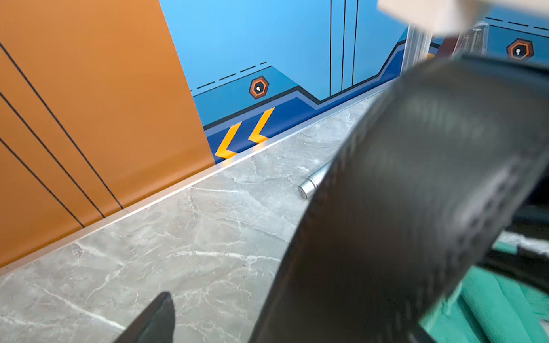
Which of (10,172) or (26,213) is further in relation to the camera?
(26,213)

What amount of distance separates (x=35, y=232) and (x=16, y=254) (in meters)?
0.052

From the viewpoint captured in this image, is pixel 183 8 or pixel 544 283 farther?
pixel 183 8

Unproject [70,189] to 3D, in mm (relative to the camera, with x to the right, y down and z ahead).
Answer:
(-358, 29, 471)

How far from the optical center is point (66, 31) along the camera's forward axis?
0.349 metres

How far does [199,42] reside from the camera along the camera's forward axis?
0.441m

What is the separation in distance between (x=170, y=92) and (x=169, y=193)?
18.5 centimetres

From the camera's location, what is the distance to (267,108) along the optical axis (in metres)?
0.587

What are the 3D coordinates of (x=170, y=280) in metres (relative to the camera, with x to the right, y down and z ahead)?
(-0.155, 0.151, 0.407)

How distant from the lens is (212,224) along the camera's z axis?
0.465m

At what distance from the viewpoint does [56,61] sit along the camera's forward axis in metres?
0.362

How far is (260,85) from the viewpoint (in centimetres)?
54.7

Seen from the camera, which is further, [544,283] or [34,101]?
[34,101]

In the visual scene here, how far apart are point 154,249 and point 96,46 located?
0.995 ft

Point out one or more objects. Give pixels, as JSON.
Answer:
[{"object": "wide strap", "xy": [396, 209]}]

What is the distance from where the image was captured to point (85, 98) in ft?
1.328

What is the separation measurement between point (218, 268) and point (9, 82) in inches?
14.66

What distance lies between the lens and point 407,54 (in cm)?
70.8
